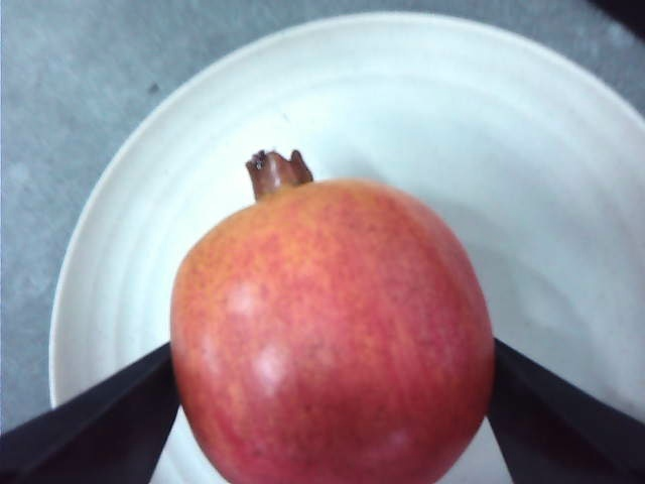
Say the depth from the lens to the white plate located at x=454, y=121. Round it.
16 centimetres
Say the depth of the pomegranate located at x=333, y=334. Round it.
8 centimetres
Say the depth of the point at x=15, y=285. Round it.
19 centimetres
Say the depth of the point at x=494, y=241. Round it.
16 centimetres
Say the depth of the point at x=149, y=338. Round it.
17 centimetres
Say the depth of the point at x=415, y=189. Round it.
17 centimetres
